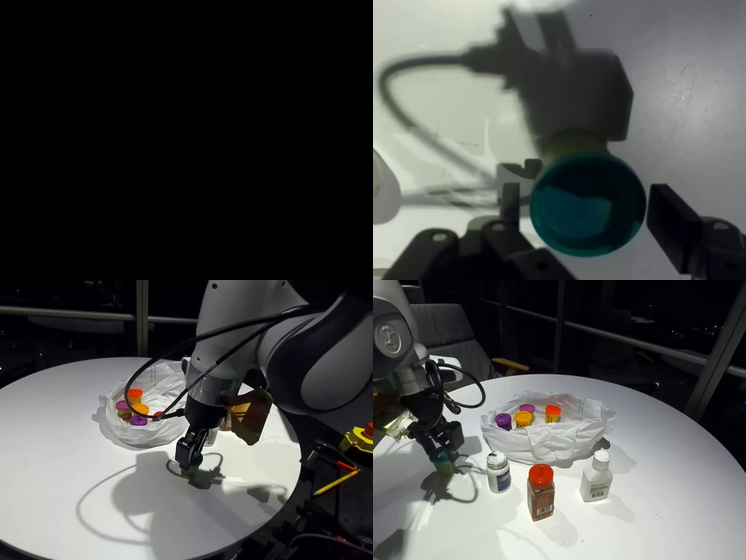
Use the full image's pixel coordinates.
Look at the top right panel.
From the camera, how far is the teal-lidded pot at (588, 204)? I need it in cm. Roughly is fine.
16
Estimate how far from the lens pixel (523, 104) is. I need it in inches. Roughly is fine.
8
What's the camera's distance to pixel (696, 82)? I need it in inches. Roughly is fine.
8
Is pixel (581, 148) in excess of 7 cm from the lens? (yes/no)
Yes
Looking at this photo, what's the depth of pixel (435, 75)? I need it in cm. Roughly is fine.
19
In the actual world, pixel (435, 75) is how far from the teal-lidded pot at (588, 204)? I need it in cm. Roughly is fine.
10
